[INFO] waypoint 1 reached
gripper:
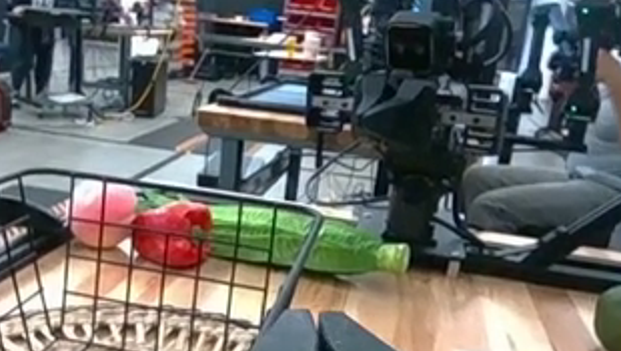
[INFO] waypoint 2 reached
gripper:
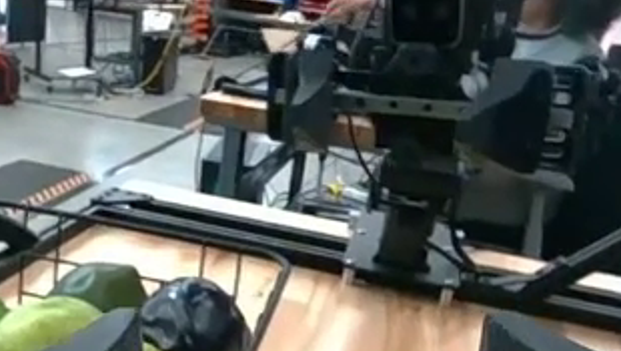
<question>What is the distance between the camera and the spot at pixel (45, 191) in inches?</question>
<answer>approximately 122.7 inches</answer>
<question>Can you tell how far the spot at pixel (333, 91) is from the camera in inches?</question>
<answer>approximately 15.6 inches</answer>
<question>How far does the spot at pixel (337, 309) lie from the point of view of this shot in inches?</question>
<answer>approximately 25.2 inches</answer>
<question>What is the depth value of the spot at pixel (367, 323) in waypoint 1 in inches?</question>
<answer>approximately 22.8 inches</answer>
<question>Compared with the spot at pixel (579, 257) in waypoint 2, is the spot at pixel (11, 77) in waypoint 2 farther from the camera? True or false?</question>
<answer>true</answer>
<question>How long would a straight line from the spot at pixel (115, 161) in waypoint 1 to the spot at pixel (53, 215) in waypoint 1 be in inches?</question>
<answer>approximately 149.2 inches</answer>
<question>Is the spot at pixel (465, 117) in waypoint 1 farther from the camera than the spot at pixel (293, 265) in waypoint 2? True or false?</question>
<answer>false</answer>
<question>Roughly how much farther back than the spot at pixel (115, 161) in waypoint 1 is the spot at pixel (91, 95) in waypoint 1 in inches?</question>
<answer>approximately 50.9 inches</answer>
